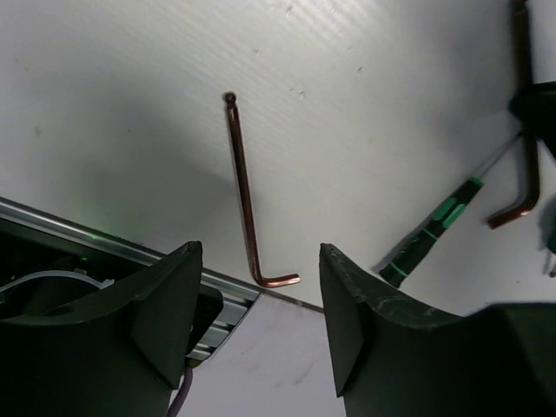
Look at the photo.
> An instruction says 'move ___ from the stubby green-handled screwdriver at (421, 242) to reach the hex key at (269, 282)' in the camera's view. Which word would make it wrong, right or left?
right
> For a vector drawn from the stubby green-handled screwdriver at (421, 242) to the hex key at (269, 282) in image coordinates, does its horizontal component point left or right?
left
